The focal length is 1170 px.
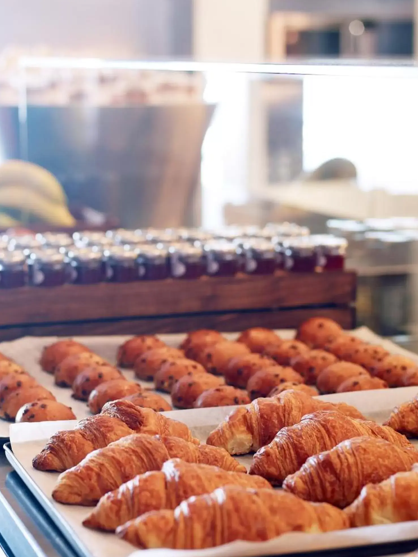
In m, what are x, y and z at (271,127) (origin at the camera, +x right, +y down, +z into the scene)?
(0.12, -0.29, 2.23)

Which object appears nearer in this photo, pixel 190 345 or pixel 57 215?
pixel 190 345

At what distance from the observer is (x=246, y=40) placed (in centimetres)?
496

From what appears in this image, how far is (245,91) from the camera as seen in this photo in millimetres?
2299

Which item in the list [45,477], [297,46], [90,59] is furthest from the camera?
[297,46]

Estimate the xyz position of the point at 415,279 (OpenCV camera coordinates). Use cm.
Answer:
(36, 0, 203)

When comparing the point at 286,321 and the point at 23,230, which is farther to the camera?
the point at 23,230

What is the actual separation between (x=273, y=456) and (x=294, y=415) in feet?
0.45

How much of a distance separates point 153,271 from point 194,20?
11.0 ft

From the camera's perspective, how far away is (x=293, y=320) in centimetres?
185

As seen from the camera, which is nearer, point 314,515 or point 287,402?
point 314,515

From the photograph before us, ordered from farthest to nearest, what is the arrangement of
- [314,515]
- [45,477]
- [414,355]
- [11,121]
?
[11,121], [414,355], [45,477], [314,515]

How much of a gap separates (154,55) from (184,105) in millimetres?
2852

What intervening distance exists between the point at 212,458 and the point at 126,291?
2.49ft

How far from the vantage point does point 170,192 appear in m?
2.53

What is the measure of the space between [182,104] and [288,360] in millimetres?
1142

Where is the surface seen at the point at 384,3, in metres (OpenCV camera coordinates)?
(0.83, -1.29, 5.55)

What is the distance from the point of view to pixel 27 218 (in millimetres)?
2340

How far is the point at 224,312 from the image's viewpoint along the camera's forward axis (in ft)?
6.03

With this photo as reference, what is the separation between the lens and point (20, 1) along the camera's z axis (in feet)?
16.7

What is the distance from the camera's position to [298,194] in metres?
2.18

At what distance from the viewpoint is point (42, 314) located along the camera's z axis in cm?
174

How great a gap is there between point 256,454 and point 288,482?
0.09 m
